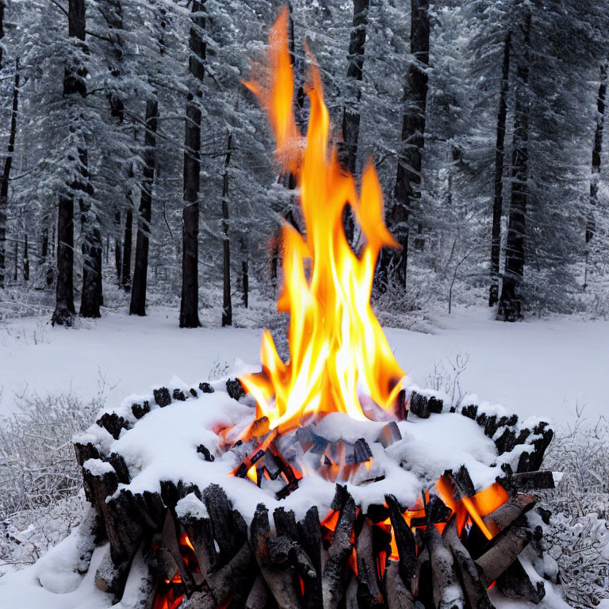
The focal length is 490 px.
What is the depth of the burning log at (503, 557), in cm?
196.8
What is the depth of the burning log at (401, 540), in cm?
192.4
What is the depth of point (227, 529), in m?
1.972
